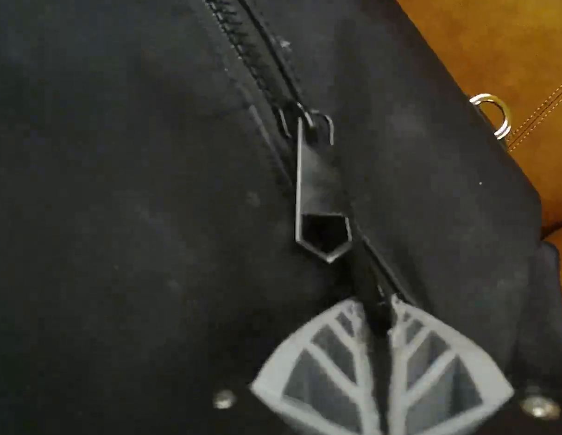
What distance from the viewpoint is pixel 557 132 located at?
1.420ft

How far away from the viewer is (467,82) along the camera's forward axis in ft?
1.516

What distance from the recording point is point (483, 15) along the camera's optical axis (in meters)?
0.437

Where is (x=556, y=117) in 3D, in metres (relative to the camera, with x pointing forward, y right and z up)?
(0.428, 0.291, 0.107)

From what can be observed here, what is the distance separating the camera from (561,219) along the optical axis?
0.476 m

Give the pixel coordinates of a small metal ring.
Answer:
(494, 116)

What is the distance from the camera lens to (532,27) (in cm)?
41.7

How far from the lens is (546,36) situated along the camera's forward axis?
41.3cm

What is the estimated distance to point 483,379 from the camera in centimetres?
7.6

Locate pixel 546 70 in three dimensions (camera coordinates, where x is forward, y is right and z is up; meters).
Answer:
(0.421, 0.276, 0.157)

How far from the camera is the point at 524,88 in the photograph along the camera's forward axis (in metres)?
0.435

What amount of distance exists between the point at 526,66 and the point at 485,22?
6.6 centimetres
